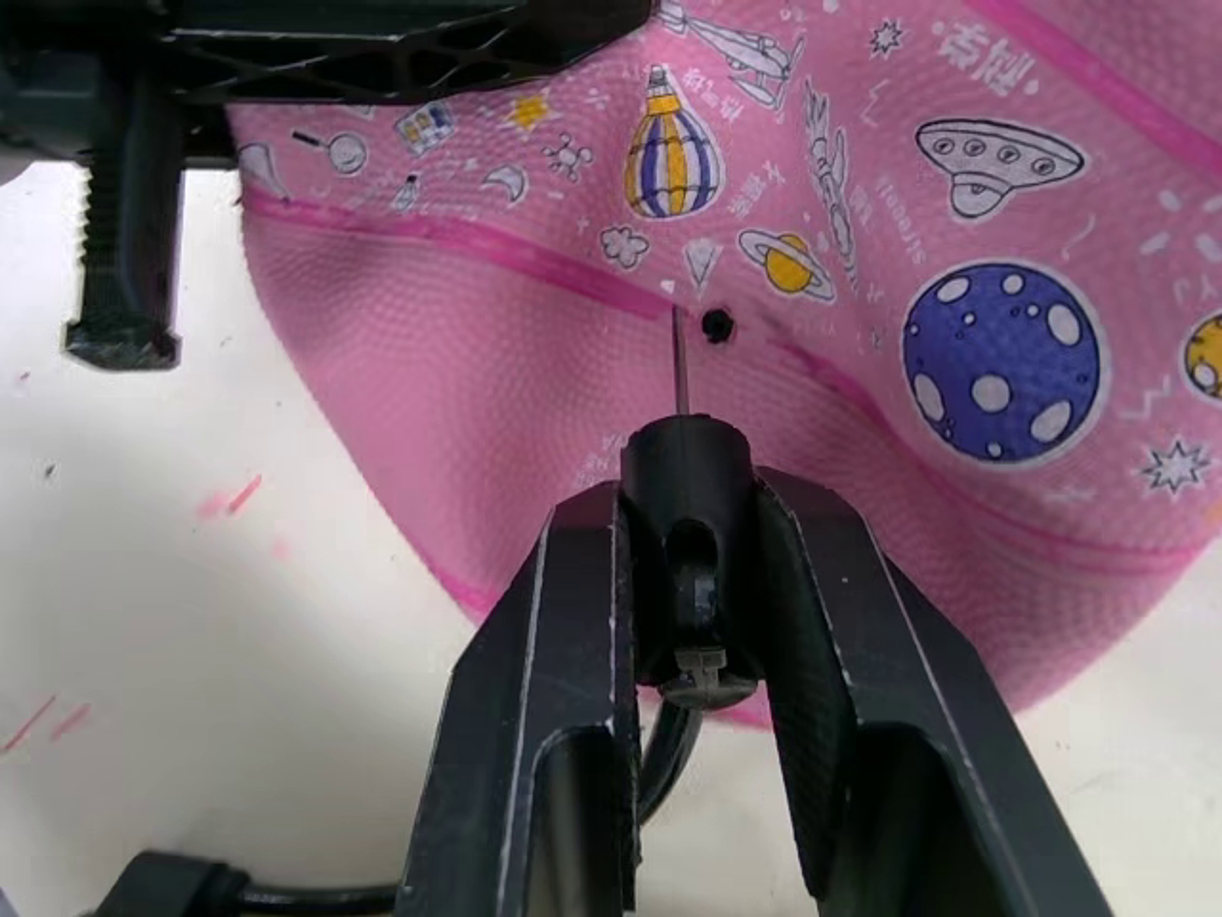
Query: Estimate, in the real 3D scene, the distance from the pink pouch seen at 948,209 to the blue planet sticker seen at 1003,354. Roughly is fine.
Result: 2 cm
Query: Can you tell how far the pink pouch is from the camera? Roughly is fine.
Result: 9 cm
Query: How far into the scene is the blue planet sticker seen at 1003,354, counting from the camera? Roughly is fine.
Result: 9 cm
